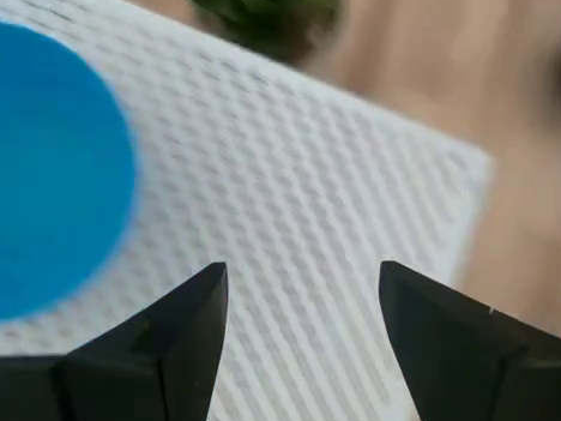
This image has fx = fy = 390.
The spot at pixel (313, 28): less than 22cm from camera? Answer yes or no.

no

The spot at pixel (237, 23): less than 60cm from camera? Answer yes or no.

yes

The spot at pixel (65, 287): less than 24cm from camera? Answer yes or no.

yes

